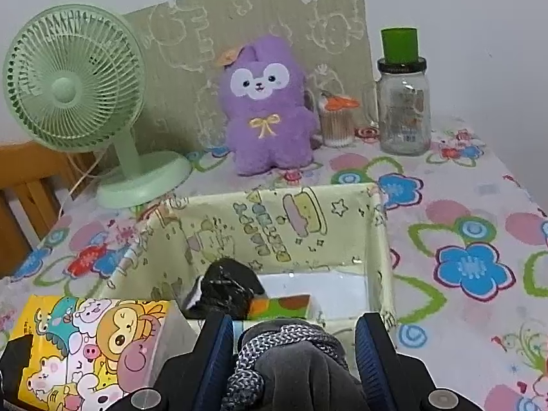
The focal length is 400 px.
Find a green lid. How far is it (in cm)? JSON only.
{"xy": [398, 39], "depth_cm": 48.5}
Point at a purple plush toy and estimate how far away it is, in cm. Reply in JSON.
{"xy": [269, 129], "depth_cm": 56.1}
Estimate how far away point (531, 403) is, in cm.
22.4
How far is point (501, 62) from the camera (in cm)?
61.2
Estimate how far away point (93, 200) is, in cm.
62.6
